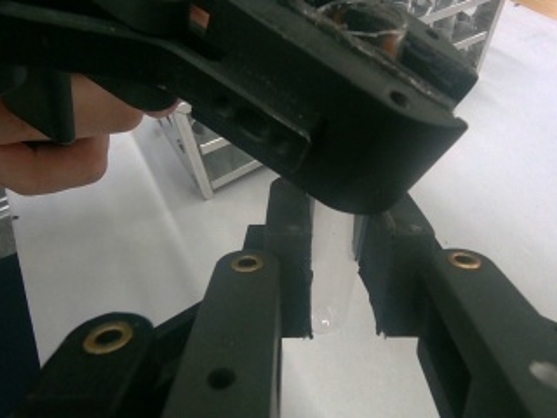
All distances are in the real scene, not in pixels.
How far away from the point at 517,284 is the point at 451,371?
0.511 ft

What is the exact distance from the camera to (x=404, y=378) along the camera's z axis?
0.17 meters

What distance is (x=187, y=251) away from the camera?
0.727 feet

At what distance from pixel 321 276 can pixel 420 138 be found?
4.6cm

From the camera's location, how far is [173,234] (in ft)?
0.76

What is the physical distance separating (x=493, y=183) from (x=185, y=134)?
0.19 meters

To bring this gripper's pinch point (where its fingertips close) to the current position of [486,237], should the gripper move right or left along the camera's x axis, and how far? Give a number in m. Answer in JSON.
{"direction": "right", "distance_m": 0.102}

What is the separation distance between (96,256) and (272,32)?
0.20 m

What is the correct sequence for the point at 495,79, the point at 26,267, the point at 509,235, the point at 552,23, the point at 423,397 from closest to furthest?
the point at 423,397 → the point at 509,235 → the point at 26,267 → the point at 495,79 → the point at 552,23

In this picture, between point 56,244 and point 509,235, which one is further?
point 56,244

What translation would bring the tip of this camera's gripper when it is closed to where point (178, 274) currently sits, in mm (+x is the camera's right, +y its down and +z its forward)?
(-72, 28, 102)

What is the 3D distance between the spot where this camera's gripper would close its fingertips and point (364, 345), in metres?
0.09

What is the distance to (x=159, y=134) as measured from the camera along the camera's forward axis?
0.29m

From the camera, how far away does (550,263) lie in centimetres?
19.4

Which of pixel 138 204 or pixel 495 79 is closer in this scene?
pixel 138 204

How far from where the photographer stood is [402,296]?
0.262ft

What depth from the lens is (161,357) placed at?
0.07 metres

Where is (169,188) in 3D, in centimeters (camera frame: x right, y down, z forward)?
(-7.1, -1.3, 25.4)

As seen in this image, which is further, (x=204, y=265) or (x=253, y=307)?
(x=204, y=265)

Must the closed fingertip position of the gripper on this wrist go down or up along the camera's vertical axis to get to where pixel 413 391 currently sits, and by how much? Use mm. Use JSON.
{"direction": "down", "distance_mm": 72}

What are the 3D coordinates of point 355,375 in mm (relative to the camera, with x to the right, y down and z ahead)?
(36, 76, 170)

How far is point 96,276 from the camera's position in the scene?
218 millimetres

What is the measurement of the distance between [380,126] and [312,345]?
139 millimetres

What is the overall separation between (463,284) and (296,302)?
34 millimetres

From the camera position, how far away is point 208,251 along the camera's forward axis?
0.22 m

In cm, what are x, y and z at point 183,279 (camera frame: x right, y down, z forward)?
(-5.1, 3.9, 21.1)

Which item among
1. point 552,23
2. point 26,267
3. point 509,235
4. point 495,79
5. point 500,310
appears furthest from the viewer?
point 552,23
